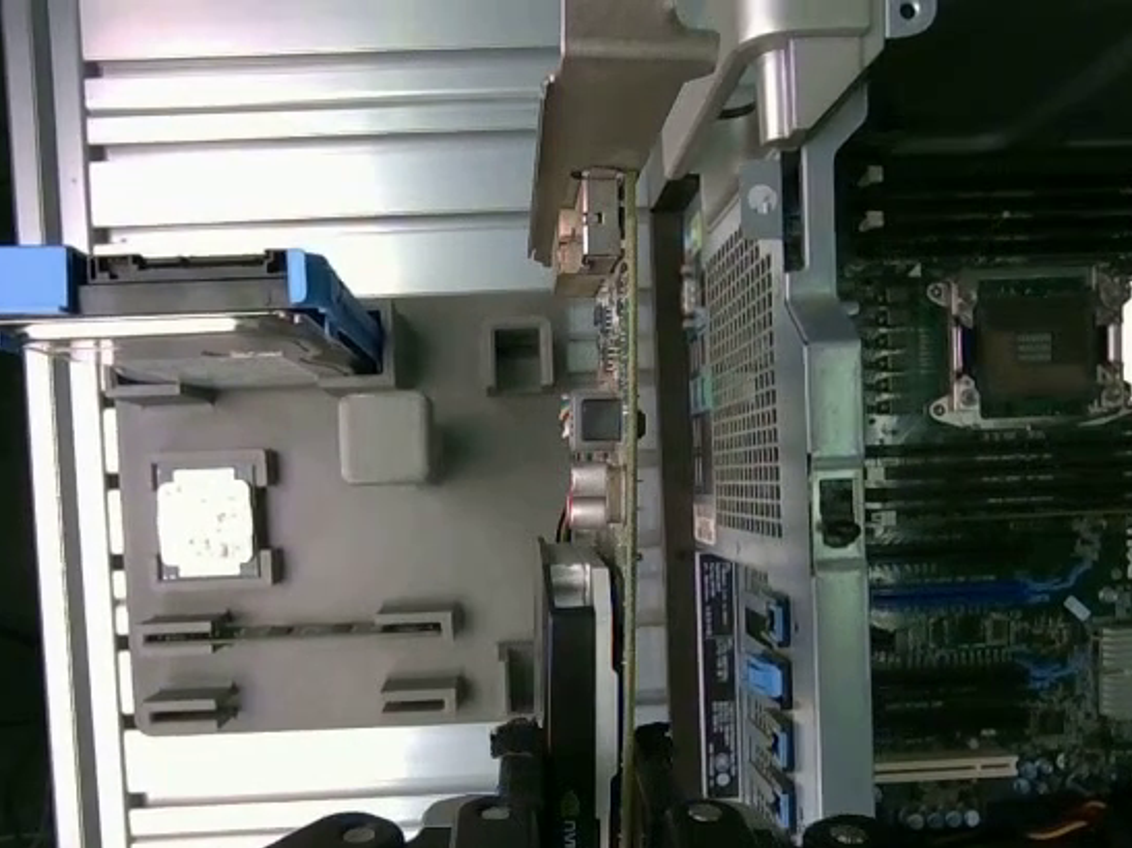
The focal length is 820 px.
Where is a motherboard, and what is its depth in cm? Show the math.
Position in the image: (1033, 485)
Opposite edges: (1021, 158), (1021, 797)
Span in pixels = 797 - 158 = 639 px
Actual span ~ 30.6 cm
Depth = focal length * actual span / span in pixels = 820 * 30.6 / 639 = 39.3 cm
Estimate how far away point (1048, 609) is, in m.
0.392
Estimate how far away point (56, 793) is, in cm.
40.4
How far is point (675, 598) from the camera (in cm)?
39.0
